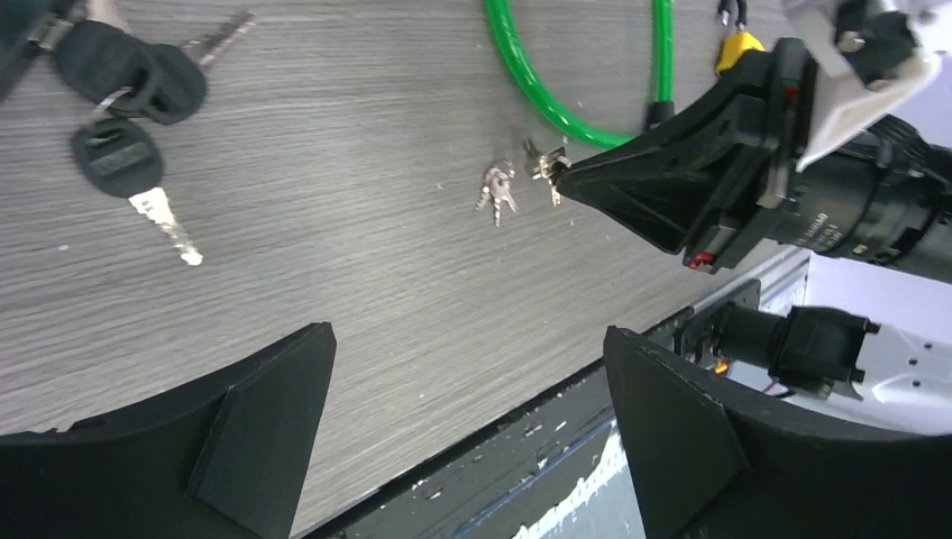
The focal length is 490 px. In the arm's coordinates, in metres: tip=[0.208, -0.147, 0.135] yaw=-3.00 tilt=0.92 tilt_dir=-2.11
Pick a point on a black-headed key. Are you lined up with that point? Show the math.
Black-headed key: at (103, 58)
Where the gripper would land if lowered vertically: (308, 267)
Gap right in the picture ≈ -0.074 m
Gap up in the picture ≈ 0.086 m
Picture right, in the arm's axes = (cos(yaw), sin(yaw)) = (cos(-3.00), sin(-3.00)) = (-0.990, -0.141)
Picture up, in the arm's axes = (-sin(yaw), cos(yaw)) = (0.141, -0.990)
Move = gap right × picture right + gap up × picture up = -0.074 × (-0.990, -0.141) + 0.086 × (0.141, -0.990) = (0.085, -0.075) m
Target = tip + move = (0.208, -0.147) + (0.085, -0.075) = (0.293, -0.222) m
Distance to move = √(0.085² + (-0.075)²) = 0.113 m
Lined up (within 0.02 m)? 0.113 ≥ 0.02, so no
